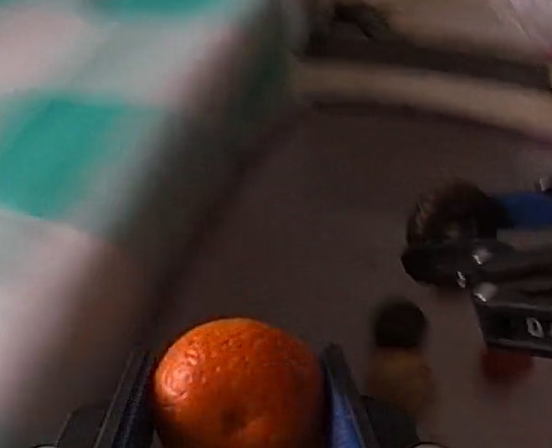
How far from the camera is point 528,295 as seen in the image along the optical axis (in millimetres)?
137

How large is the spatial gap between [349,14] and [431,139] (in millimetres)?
1259

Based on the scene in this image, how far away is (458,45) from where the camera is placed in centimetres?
136.5

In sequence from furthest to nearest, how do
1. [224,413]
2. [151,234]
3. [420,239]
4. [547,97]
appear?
1. [547,97]
2. [420,239]
3. [151,234]
4. [224,413]

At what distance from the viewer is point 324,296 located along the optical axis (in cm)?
37.9

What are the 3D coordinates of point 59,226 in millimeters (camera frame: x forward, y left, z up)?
(134, 60, -1)

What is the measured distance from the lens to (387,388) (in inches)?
11.80

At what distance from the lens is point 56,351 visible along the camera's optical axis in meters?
0.113

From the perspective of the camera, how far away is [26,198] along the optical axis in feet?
0.470

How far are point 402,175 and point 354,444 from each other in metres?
0.328

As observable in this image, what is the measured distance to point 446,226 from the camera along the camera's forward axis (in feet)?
0.705

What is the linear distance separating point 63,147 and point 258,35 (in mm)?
98

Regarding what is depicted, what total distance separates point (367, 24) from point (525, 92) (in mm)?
515

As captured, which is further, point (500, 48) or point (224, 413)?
point (500, 48)

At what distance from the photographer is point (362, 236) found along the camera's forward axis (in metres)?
0.414

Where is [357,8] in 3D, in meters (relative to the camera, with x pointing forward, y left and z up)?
(1.490, -0.259, 0.665)

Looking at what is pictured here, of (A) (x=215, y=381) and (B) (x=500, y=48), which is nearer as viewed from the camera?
(A) (x=215, y=381)
